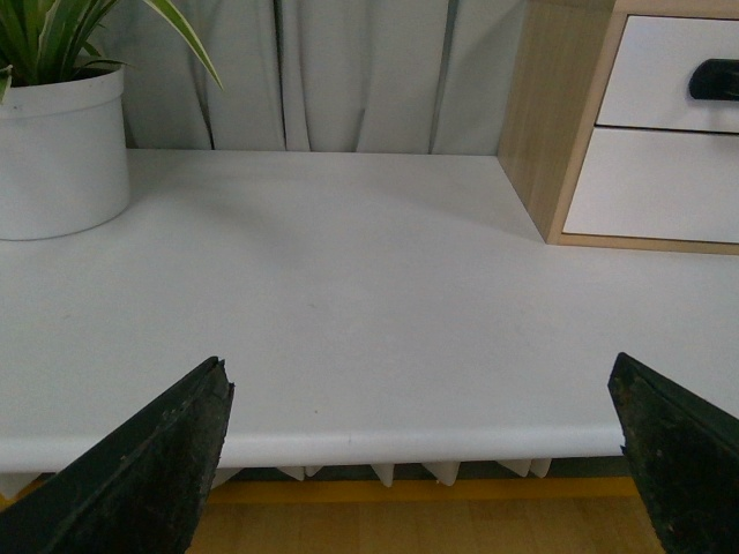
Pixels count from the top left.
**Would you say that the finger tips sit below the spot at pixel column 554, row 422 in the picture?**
No.

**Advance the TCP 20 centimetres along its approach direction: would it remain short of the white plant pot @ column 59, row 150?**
Yes

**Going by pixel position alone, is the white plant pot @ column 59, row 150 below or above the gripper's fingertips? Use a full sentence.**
The white plant pot @ column 59, row 150 appears above the gripper's fingertips in the photo.

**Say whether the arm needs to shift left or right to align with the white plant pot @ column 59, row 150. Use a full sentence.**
In the photo, the white plant pot @ column 59, row 150 is found to the left of the gripper.

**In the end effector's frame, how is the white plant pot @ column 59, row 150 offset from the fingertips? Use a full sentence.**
In the end effector's frame, the offset from the fingertips to the white plant pot @ column 59, row 150 is 27.4 centimetres to the left, 2.9 centimetres down and 31.5 centimetres forward.

